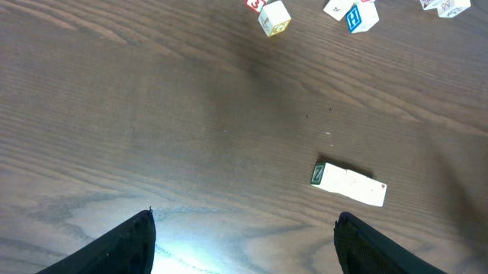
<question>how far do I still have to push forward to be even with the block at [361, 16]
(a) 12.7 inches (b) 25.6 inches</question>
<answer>a</answer>
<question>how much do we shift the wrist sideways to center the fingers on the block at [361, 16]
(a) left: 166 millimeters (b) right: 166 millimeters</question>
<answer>b</answer>
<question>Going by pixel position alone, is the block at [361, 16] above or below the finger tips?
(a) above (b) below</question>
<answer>a</answer>
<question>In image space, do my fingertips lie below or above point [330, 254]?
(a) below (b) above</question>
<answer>b</answer>
